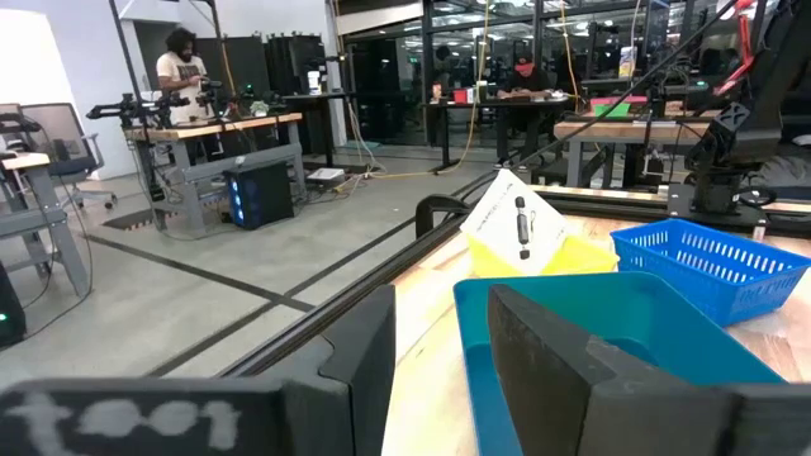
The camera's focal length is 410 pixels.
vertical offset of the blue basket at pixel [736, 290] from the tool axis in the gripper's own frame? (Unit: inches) Down 4.7 inches.
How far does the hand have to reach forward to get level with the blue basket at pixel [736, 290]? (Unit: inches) Roughly 9.1 inches.
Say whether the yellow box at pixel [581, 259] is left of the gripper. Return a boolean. False
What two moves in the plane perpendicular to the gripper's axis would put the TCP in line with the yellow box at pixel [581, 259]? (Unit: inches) Right 7.6 inches / down 5.5 inches.
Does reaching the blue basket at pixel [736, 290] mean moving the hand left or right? Right.
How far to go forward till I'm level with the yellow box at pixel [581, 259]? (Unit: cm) Roughly 34.9 centimeters.
